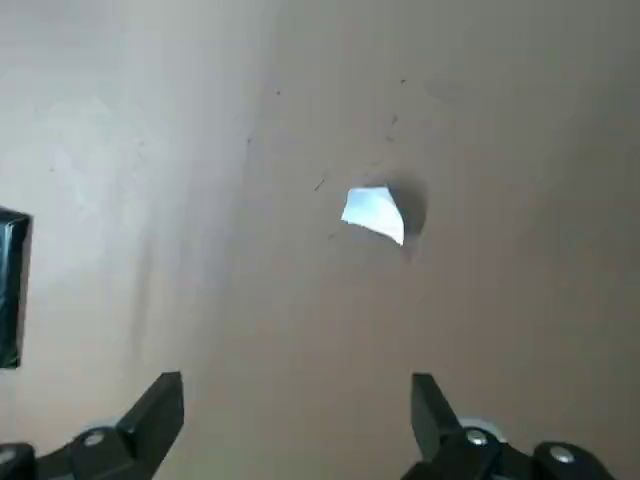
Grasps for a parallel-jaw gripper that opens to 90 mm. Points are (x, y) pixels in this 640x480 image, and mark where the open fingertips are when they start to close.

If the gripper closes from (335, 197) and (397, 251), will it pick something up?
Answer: No

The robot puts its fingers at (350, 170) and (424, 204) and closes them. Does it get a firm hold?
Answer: No

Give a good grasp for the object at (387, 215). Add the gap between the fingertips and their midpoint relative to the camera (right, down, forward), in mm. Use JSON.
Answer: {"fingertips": [[350, 182], [407, 241]], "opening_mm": 87, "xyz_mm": [61, -31, 403]}

